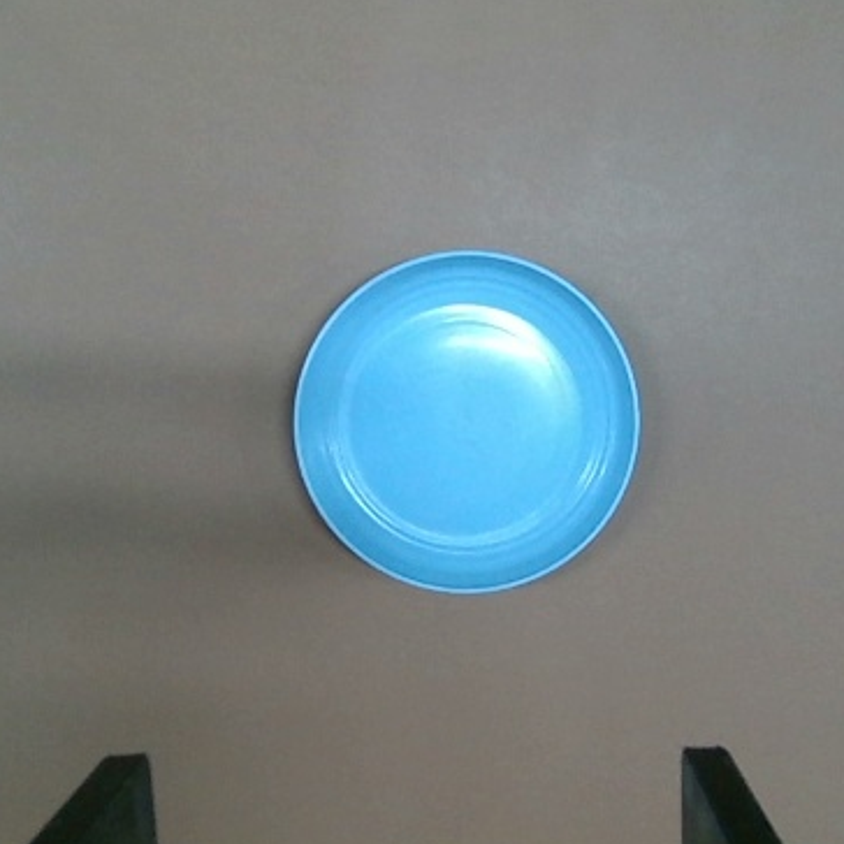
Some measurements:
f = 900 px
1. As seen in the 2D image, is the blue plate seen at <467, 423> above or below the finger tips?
above
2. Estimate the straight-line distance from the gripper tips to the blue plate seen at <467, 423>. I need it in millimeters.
375 mm
